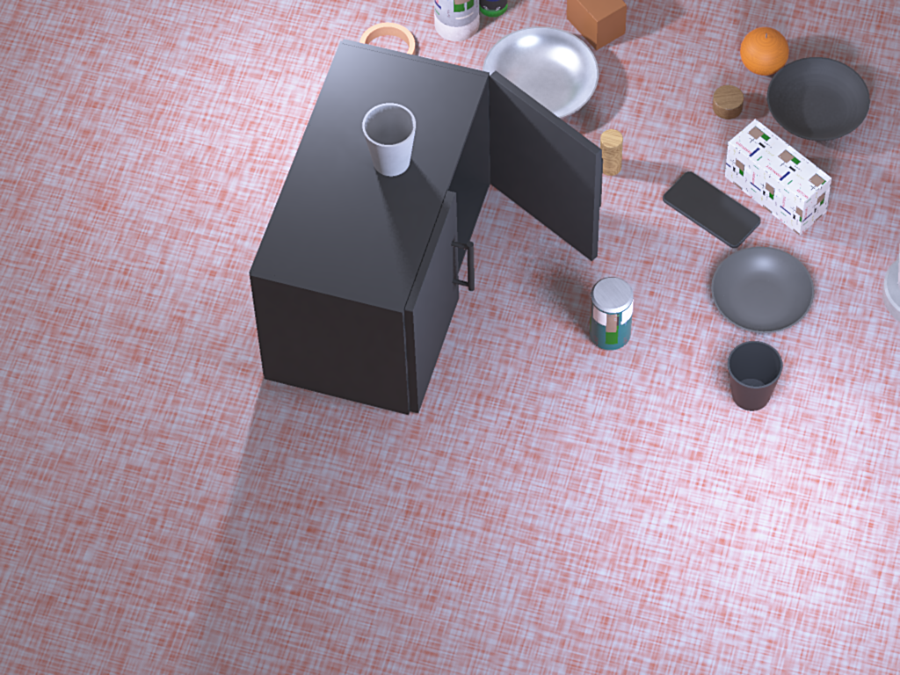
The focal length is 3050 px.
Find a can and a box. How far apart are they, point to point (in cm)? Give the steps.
Can: at (611, 313), depth ≈ 472.9 cm
Box: at (598, 19), depth ≈ 507.0 cm
Gap across the image ≈ 49.1 cm
Depth gap = 507.0 − 472.9 = 34.1 cm
Total distance = √(gap across the image² + depth gap²) = √(49.1² + 34.1²) = 59.8 cm
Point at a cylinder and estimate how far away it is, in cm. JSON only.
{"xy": [612, 151], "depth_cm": 494.3}
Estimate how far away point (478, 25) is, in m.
5.16
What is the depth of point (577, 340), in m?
4.84
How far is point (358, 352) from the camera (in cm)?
465.2
